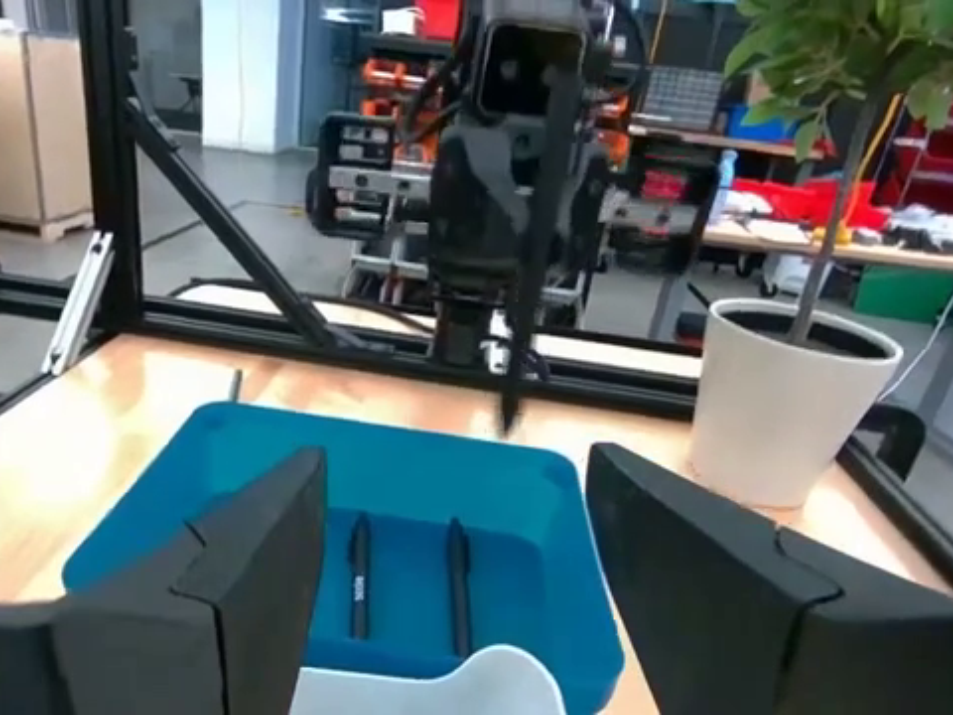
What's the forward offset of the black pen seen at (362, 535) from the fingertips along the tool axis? 10.0 inches
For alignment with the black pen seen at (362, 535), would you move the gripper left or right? Left
